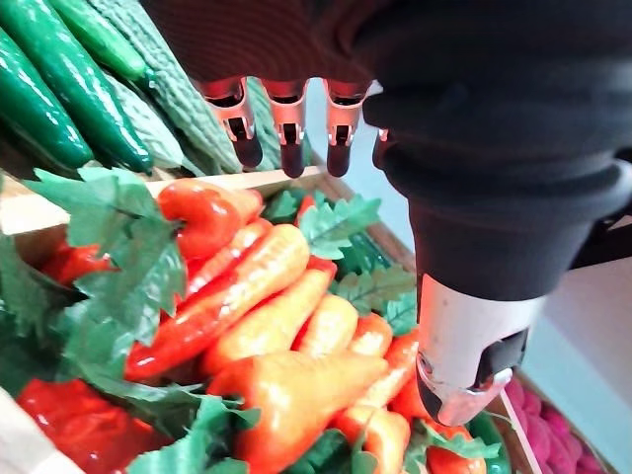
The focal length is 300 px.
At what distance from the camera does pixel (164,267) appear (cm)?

It's roughly 14.7 centimetres from the lens.

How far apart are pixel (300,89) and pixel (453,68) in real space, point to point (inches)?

3.8 inches

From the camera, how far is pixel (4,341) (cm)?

About 11.5 centimetres from the camera.

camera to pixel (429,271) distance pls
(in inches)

About 3.2 inches from the camera.

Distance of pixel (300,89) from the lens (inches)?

It's roughly 5.1 inches from the lens.

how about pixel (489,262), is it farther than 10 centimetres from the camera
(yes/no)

No.

